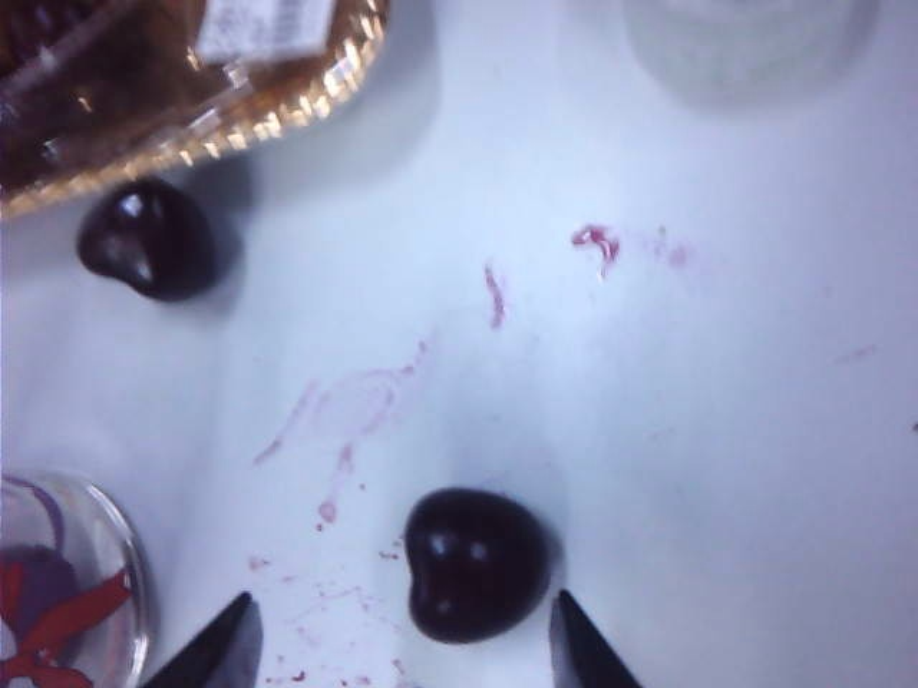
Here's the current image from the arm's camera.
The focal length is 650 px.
Question: how far till the fingertips are even with the cherry at pixel <474, 562>
[cm] Tell me briefly.
Answer: 1.7 centimeters.

Question: What's the lateral misalignment of the cherry at pixel <474, 562> relative to the jaws in cm? Reply in plain English.
Answer: Roughly 1.0 centimeters to the right for the cherry at pixel <474, 562>.

